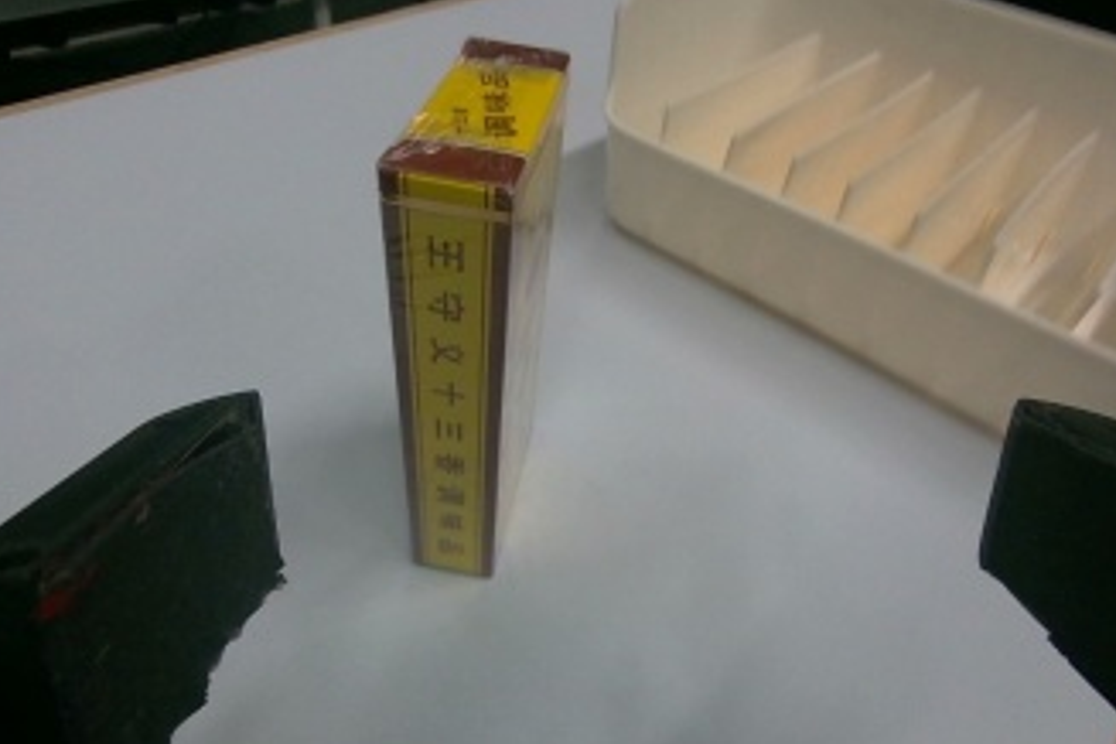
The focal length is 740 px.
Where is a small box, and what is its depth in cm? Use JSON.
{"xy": [472, 162], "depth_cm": 12.3}
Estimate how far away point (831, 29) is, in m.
0.342
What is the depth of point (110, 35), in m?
1.835
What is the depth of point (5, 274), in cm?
28.2
